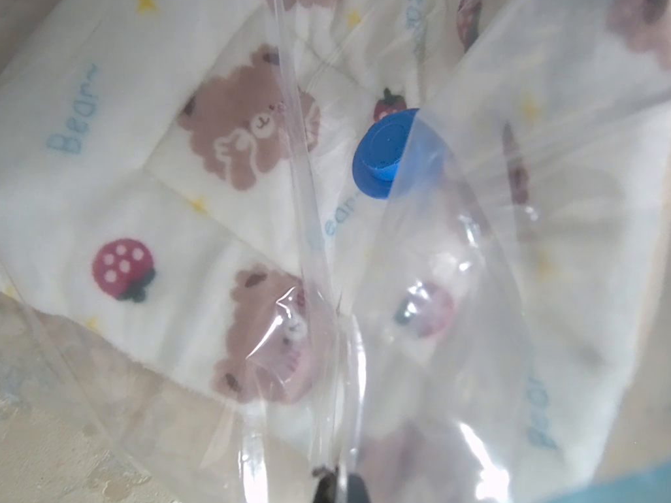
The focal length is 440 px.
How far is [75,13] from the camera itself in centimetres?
26.0

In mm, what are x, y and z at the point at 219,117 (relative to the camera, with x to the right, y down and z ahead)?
(-66, -73, 256)

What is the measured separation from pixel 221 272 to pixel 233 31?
135 mm

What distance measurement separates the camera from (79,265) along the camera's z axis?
24.6cm

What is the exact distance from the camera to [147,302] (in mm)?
252

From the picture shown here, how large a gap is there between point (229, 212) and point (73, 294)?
3.69 inches

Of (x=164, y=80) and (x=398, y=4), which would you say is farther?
(x=398, y=4)

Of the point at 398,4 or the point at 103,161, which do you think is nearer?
the point at 103,161

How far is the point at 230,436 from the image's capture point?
27.2 centimetres

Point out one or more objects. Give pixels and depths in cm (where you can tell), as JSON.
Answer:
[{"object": "bear-print blanket", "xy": [117, 192], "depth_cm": 24.7}, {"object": "blue valve cap", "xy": [384, 153]}]

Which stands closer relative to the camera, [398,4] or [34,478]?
[34,478]

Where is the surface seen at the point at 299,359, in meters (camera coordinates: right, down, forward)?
(-0.021, 0.061, 0.268)

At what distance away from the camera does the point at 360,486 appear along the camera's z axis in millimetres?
89

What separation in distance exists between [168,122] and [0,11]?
0.394 feet

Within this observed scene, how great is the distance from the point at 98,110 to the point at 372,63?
0.562ft

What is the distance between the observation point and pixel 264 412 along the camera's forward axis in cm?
27.0

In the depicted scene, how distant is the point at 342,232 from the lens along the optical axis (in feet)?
0.90

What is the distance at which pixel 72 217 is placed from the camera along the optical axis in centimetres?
24.4
